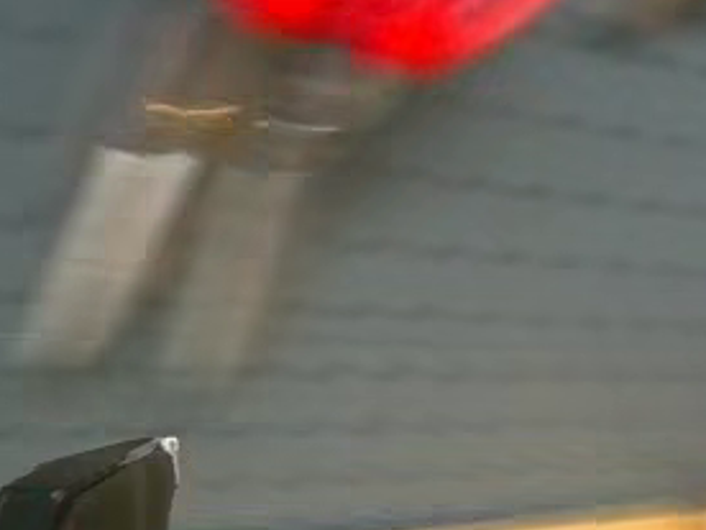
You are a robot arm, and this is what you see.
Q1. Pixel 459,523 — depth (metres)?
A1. ~0.415m.

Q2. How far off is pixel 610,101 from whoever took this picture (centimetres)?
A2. ~31.9cm.

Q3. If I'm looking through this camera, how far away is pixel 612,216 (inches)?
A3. ~13.8in.

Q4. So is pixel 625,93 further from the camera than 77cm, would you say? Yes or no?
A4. No.

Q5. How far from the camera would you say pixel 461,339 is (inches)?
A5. ~14.1in.

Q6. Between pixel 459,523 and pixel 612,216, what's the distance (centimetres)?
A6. ~14.9cm.

